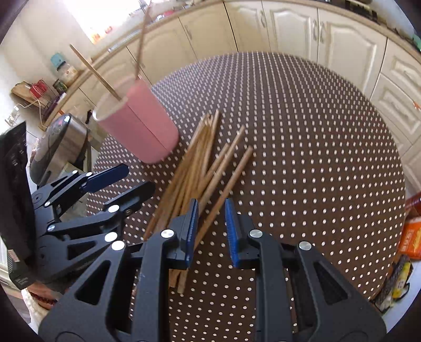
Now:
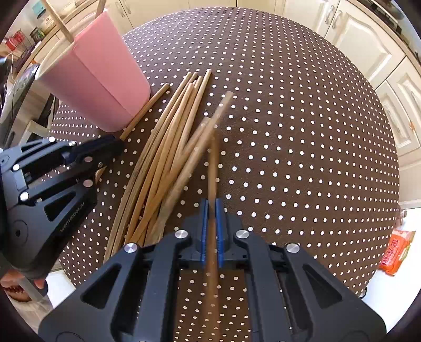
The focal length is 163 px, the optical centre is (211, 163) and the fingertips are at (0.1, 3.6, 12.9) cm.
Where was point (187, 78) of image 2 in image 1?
[203, 118]
